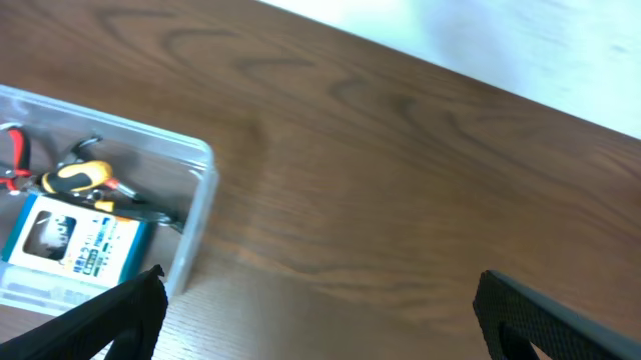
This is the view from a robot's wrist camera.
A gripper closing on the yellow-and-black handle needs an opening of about 0.03 m.
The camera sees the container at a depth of 0.41 m.
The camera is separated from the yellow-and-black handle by 0.35 m.
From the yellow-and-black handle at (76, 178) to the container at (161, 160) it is 0.09 m.
